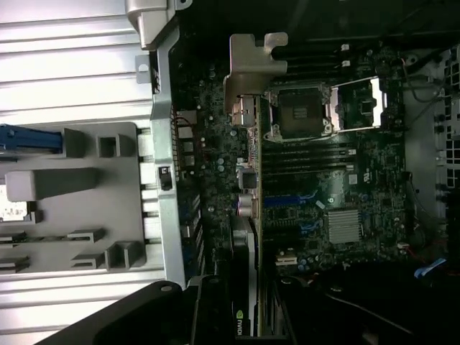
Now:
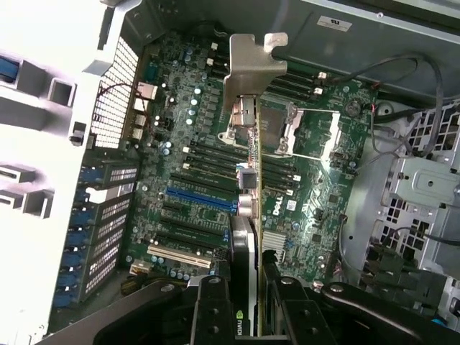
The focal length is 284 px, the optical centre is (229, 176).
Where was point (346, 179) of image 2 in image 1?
[396, 137]
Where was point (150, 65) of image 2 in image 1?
[179, 92]
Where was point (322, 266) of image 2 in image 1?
[401, 226]
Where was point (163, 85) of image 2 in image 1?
[198, 107]
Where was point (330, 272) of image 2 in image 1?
[411, 229]
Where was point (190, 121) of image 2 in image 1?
[234, 132]
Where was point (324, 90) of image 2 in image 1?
[351, 61]
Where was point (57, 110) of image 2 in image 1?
[105, 163]
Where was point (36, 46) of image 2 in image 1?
[65, 111]
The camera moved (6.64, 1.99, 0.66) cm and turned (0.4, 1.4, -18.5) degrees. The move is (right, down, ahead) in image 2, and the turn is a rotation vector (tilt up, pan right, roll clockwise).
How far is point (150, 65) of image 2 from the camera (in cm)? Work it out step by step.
Same point in image 1: (179, 92)
Lens distortion: small
Without the rotation = (179, 92) rotated by (-0.4, -1.4, 18.5) degrees = (201, 81)
Disparity in x = 201 - 150 = 51 px
Pixels from centre = 201 - 229 = -28 px
Depth = (focal length * move right - pixels from centre * move ahead) / disparity = (284 * 6.64 - (-28) * 0.66) / 51 = (1885.76 - (-18.48)) / 51 = 1904.24 / 51 = 37.3 cm
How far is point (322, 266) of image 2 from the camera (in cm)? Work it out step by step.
Same point in image 1: (401, 226)
Lens distortion: small
Without the rotation = (401, 226) rotated by (-0.4, -1.4, 18.5) degrees = (367, 278)
Disparity in x = 367 - 322 = 45 px
Pixels from centre = 367 - 229 = 138 px
Depth = (focal length * move right - pixels from centre * move ahead) / disparity = (284 * 6.64 - 138 * 0.66) / 45 = (1885.76 - 91.08) / 45 = 1794.68 / 45 = 39.9 cm
